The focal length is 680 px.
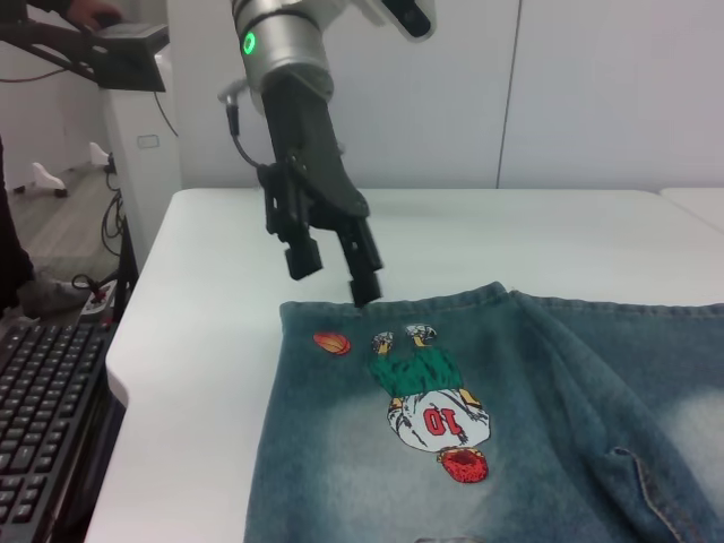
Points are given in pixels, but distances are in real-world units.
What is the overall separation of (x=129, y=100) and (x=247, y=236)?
0.682 meters

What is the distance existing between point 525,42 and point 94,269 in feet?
5.564

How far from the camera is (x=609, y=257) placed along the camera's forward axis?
657mm

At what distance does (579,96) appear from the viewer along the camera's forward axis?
813 millimetres

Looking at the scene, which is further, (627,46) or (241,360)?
(627,46)

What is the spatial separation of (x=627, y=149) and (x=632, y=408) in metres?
0.540

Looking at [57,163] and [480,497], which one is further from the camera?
[57,163]

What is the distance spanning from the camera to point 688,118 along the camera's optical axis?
2.744ft

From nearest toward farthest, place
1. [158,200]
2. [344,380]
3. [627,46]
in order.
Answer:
[344,380], [627,46], [158,200]

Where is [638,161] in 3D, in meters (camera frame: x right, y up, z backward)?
(0.334, 0.139, -0.857)

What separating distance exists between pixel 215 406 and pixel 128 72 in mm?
930

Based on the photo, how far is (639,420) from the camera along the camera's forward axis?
0.382 m

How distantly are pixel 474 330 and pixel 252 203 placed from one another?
1.220 ft

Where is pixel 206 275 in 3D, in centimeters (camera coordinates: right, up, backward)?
(-14.4, -0.2, -60.8)

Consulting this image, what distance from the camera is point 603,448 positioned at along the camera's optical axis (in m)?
0.372

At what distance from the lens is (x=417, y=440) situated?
39.6 centimetres

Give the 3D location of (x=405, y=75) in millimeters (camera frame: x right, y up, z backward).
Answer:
(42, 227, -787)

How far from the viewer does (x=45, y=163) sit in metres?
2.730

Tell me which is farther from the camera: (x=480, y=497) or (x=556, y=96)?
(x=556, y=96)

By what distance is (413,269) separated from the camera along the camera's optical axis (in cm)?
62.0

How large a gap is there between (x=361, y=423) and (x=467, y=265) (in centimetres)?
26.0

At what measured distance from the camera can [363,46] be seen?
770mm

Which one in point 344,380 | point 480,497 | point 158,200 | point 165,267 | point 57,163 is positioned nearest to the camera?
point 480,497
